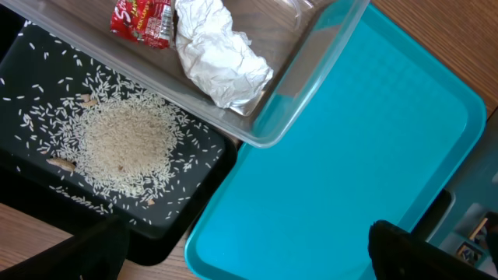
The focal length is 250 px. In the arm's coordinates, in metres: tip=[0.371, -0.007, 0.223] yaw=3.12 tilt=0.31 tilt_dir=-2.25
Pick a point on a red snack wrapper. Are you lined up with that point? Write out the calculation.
Red snack wrapper: at (142, 16)
Where the gripper would land: (214, 129)
Gap right in the picture ≈ -0.073 m
Gap up in the picture ≈ 0.121 m
Picture right, in the arm's axes = (cos(yaw), sin(yaw)) = (cos(3.12), sin(3.12)) = (-1.000, 0.022)
Picture up, in the arm's axes = (-sin(yaw), cos(yaw)) = (-0.022, -1.000)
Move = gap right × picture right + gap up × picture up = -0.073 × (-1.000, 0.022) + 0.121 × (-0.022, -1.000) = (0.070, -0.123) m
Target = tip + move = (0.371, -0.007) + (0.070, -0.123) = (0.441, -0.130) m
Distance to move = √(0.070² + (-0.123)²) = 0.142 m
Lined up (within 0.02 m)? 0.142 ≥ 0.02, so no
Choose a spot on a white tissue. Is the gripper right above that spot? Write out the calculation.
White tissue: at (230, 73)
Where the gripper would land: (214, 129)
Gap right in the picture ≈ 0.015 m
Gap up in the picture ≈ 0.065 m
Picture right, in the arm's axes = (cos(yaw), sin(yaw)) = (cos(3.12), sin(3.12)) = (-1.000, 0.022)
Picture up, in the arm's axes = (-sin(yaw), cos(yaw)) = (-0.022, -1.000)
Move = gap right × picture right + gap up × picture up = 0.015 × (-1.000, 0.022) + 0.065 × (-0.022, -1.000) = (-0.016, -0.065) m
Target = tip + move = (0.371, -0.007) + (-0.016, -0.065) = (0.355, -0.072) m
Distance to move = √((-0.016)² + (-0.065)²) = 0.067 m
Lined up (within 0.02 m)? 0.067 ≥ 0.02, so no
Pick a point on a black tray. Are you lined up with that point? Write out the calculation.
Black tray: at (28, 68)
Where the gripper would land: (214, 129)
Gap right in the picture ≈ -0.194 m
Gap up in the picture ≈ 0.068 m
Picture right, in the arm's axes = (cos(yaw), sin(yaw)) = (cos(3.12), sin(3.12)) = (-1.000, 0.022)
Picture up, in the arm's axes = (-sin(yaw), cos(yaw)) = (-0.022, -1.000)
Move = gap right × picture right + gap up × picture up = -0.194 × (-1.000, 0.022) + 0.068 × (-0.022, -1.000) = (0.193, -0.072) m
Target = tip + move = (0.371, -0.007) + (0.193, -0.072) = (0.564, -0.079) m
Distance to move = √(0.193² + (-0.072)²) = 0.206 m
Lined up (within 0.02 m)? 0.206 ≥ 0.02, so no
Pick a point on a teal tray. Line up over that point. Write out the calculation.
Teal tray: at (359, 168)
Where the gripper would land: (214, 129)
Gap right in the picture ≈ 0.205 m
Gap up in the picture ≈ -0.062 m
Picture right, in the arm's axes = (cos(yaw), sin(yaw)) = (cos(3.12), sin(3.12)) = (-1.000, 0.022)
Picture up, in the arm's axes = (-sin(yaw), cos(yaw)) = (-0.022, -1.000)
Move = gap right × picture right + gap up × picture up = 0.205 × (-1.000, 0.022) + (-0.062) × (-0.022, -1.000) = (-0.204, 0.067) m
Target = tip + move = (0.371, -0.007) + (-0.204, 0.067) = (0.167, 0.060) m
Distance to move = √((-0.204)² + 0.067²) = 0.215 m
Already lined up (within 0.02 m)? 0.215 ≥ 0.02, so no
